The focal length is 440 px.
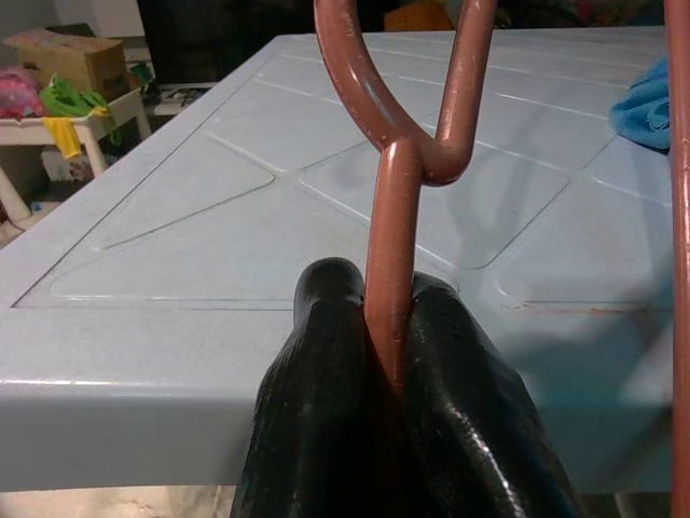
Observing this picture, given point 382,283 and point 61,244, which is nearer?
point 382,283

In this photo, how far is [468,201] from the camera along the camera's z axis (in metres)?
0.225

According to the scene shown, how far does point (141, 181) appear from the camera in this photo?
9.43 inches

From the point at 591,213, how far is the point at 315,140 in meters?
0.173

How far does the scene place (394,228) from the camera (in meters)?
0.079

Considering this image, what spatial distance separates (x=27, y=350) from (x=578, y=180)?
26.1 cm

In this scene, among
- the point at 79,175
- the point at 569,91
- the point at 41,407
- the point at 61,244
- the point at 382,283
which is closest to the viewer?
the point at 382,283

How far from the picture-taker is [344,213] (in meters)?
0.210

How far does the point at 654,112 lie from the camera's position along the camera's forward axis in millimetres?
289

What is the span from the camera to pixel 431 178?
0.092 metres

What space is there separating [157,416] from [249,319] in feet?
0.127

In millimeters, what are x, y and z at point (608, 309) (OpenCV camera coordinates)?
(90, 19, 150)

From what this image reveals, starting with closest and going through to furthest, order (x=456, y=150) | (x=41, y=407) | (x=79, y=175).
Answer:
(x=456, y=150), (x=41, y=407), (x=79, y=175)

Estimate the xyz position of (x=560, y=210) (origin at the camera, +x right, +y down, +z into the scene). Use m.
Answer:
(0.104, -0.021, 0.214)

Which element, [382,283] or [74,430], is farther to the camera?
[74,430]

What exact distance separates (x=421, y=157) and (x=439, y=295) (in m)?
0.029

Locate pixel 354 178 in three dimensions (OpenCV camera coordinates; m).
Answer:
(0.003, -0.042, 0.244)

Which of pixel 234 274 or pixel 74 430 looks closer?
pixel 74 430

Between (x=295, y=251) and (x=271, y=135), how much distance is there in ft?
0.504

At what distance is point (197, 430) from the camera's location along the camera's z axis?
0.120m

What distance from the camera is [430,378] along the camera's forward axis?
2.41 inches

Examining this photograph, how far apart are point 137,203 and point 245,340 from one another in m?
0.122

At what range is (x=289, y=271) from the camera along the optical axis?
16.8cm
